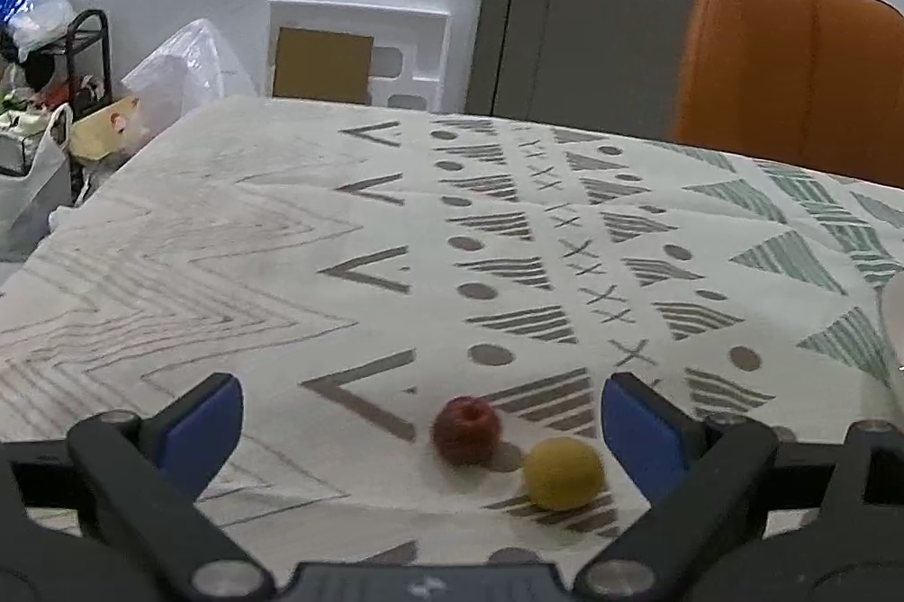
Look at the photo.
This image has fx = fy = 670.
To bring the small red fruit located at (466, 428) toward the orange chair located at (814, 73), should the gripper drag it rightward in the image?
yes
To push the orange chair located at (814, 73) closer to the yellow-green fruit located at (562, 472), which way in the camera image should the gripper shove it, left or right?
left
